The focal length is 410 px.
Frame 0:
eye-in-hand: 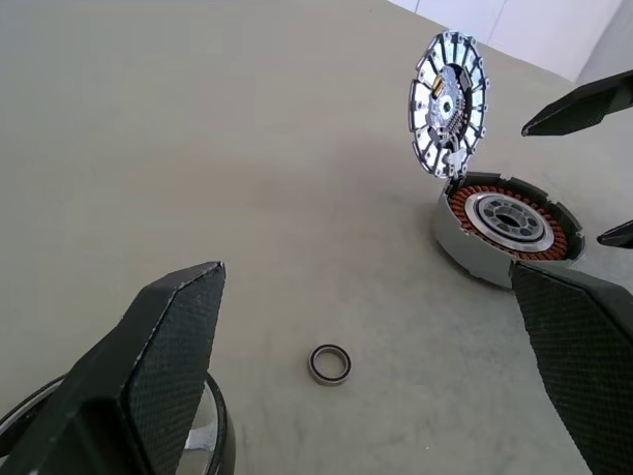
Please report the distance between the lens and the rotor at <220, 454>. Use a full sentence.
The range from the camera to the rotor at <220, 454> is 13.7 centimeters.
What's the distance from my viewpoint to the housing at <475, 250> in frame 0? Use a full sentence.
In camera coordinates, the housing at <475, 250> in frame 0 has a depth of 23.5 centimeters.
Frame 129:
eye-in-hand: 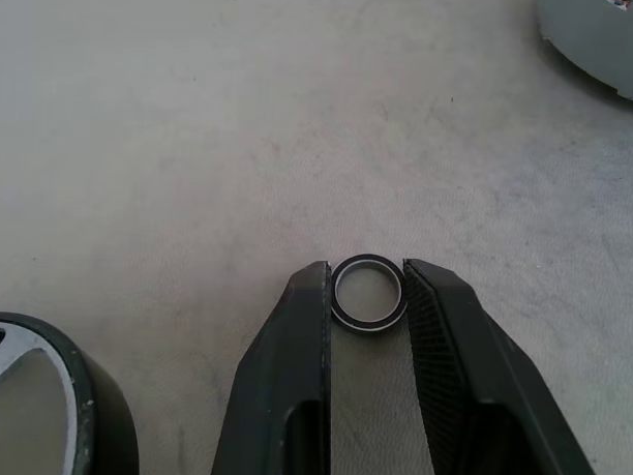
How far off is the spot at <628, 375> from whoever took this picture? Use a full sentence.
The distance from the camera to the spot at <628, 375> is 8.9 centimeters.
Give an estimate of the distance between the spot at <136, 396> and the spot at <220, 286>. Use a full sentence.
The segment joining the spot at <136, 396> and the spot at <220, 286> has a length of 3.0 centimeters.
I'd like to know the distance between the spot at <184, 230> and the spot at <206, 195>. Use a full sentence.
Taking depth into account, the spot at <184, 230> and the spot at <206, 195> are 1.2 centimeters apart.
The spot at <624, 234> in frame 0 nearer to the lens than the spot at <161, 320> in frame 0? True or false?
false
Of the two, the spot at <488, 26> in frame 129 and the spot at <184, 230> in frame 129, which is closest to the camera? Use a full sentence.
Weighing the spot at <488, 26> in frame 129 against the spot at <184, 230> in frame 129 for camera distance, the nearer is the spot at <184, 230> in frame 129.
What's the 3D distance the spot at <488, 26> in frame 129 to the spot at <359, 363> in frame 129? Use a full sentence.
The spot at <488, 26> in frame 129 and the spot at <359, 363> in frame 129 are 12.9 centimeters apart.
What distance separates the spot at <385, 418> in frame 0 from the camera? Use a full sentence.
The picture puts the spot at <385, 418> in frame 0 at a depth of 17.5 centimeters.
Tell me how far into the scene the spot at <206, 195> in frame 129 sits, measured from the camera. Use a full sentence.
The scene depth at the spot at <206, 195> in frame 129 is 11.4 centimeters.
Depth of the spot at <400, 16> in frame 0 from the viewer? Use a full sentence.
From the lens, the spot at <400, 16> in frame 0 is about 70.6 centimeters away.
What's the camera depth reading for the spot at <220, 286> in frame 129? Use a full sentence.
The z-distance from the camera to the spot at <220, 286> in frame 129 is 10.1 centimeters.
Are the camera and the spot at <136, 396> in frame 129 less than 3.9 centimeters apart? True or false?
false
